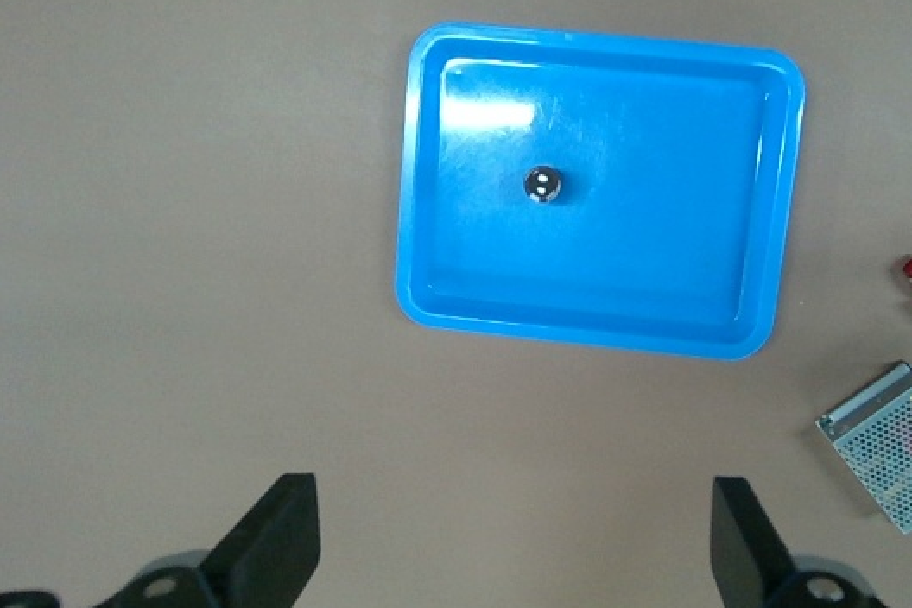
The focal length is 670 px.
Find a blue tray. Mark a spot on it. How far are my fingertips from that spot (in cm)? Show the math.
Where the fingertips would meet: at (514, 514), depth ≈ 16.4 cm
Blue tray: at (667, 137), depth ≈ 58.8 cm
Forward = object depth − fingertip depth = 58.8 − 16.4 = 42.4 cm
Right of the fingertips ≈ 10.8 cm
Down from the fingertips ≈ -17.1 cm
Distance = √(forward² + right² + down²) = √(42.4² + 10.8² + (-17.1)²) = 47.0 cm
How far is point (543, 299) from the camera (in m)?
0.61
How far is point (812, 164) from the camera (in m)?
0.58
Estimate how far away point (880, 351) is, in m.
0.60
